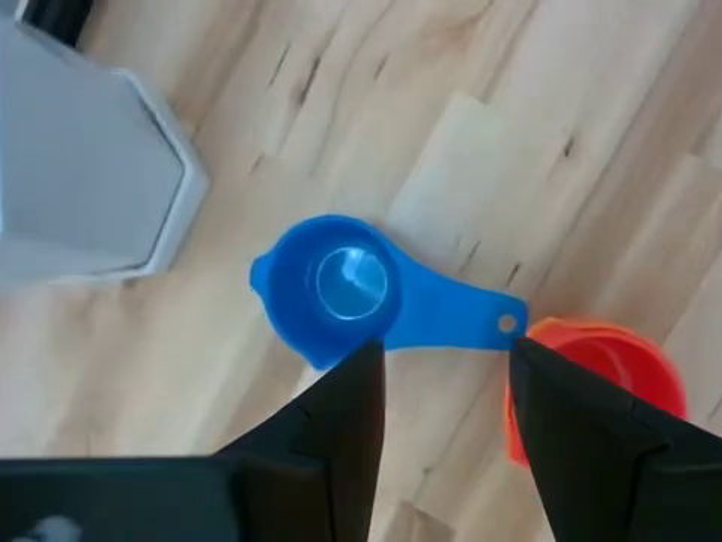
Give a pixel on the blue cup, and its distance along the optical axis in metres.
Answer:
(352, 294), 0.290 metres

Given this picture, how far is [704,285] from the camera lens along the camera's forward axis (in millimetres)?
256

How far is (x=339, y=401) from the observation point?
75mm

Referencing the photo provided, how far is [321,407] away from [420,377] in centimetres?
22.3

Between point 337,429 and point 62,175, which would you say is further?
point 62,175

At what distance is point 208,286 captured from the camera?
0.311m

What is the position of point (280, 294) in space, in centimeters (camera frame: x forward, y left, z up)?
(26.6, 4.2, -1.3)

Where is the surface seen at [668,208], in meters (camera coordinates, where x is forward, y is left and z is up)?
(0.259, -0.173, 0.035)

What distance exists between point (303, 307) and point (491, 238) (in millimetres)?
115

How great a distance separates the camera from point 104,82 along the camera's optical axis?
249 mm

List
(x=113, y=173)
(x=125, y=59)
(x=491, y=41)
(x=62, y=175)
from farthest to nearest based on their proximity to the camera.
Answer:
(x=125, y=59) → (x=491, y=41) → (x=113, y=173) → (x=62, y=175)

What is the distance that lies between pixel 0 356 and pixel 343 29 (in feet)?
1.007

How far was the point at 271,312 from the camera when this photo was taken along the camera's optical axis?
25.9 cm

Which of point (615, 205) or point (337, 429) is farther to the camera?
point (615, 205)

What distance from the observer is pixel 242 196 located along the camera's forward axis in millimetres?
306

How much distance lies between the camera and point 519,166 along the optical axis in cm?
27.4

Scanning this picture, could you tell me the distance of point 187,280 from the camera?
314 millimetres

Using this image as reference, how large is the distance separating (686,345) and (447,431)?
0.145 meters
